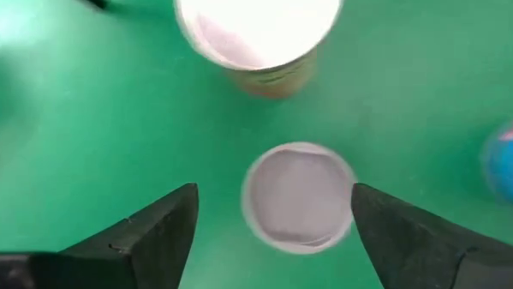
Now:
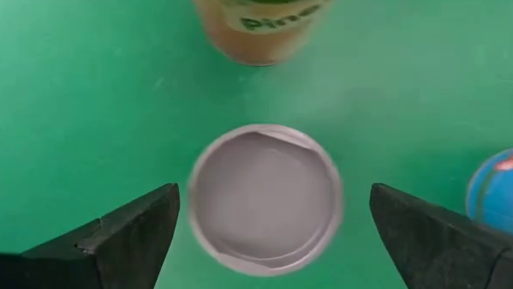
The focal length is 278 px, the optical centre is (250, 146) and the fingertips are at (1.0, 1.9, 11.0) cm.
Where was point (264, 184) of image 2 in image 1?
[296, 185]
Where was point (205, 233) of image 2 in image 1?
[264, 229]
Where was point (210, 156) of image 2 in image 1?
[255, 172]
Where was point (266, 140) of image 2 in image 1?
[293, 154]
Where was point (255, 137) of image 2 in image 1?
[285, 153]
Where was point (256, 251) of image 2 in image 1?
[301, 238]
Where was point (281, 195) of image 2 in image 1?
[310, 191]
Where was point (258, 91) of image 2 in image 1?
[282, 118]
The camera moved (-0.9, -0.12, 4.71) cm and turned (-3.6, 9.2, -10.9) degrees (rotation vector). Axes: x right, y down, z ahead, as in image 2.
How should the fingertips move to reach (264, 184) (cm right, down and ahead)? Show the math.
In image 1: (296, 185)
Lens distortion: small
With the camera's turn undone = (296, 185) rotated by (3.6, -9.2, 10.9) degrees = (245, 171)
Shift in x = 245 - 264 = -19 px
Pixels from centre = 245 - 250 = -5 px
Depth = (focal length * move right - pixels from centre * move ahead) / shift = (278 * (-0.9) - (-5) * 4.71) / (-19) = (-250.2 - (-23.55)) / (-19) = -226.65 / (-19) = 11.9 cm
Right of the camera = (x - centre x) * depth / focal length = (264 - 250) * 11.9 / 278 = 0.6 cm
Down from the camera = (y - centre y) * depth / focal length = (184 - 146) * 11.9 / 278 = 1.6 cm
From the fingertips = (right, down, depth) - fingertips = (0.6, 1.6, 11.9) - (1.0, 1.9, 11.0) = (-0.4, -0.3, 0.9) cm
Between the fingers? maybe
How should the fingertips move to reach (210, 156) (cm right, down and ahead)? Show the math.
In image 1: (255, 172)
Lens distortion: small
With the camera's turn undone = (255, 172) rotated by (3.6, -9.2, 10.9) degrees = (207, 151)
Shift in y = 151 - 156 = -5 px, too small to triangulate
Depth ~ 11.3 cm
Right of the camera = (x - centre x) * depth / focal length = (210 - 250) * 11.3 / 278 = -1.6 cm
Down from the camera = (y - centre y) * depth / focal length = (156 - 146) * 11.3 / 278 = 0.4 cm
From the fingertips = (right, down, depth) - fingertips = (-1.6, 0.4, 11.3) - (1.0, 1.9, 11.0) = (-2.6, -1.5, 0.3) cm
Between the fingers? maybe
